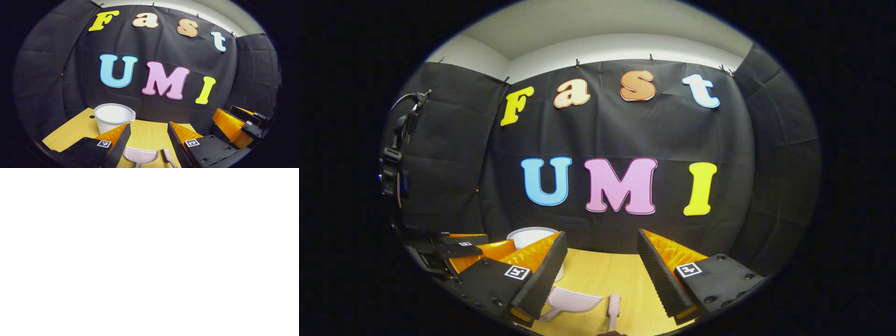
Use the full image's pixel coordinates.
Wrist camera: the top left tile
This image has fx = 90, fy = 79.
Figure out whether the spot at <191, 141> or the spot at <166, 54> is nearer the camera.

spot at <191, 141>

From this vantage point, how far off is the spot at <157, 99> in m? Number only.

0.621

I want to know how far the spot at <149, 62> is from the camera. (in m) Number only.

0.571

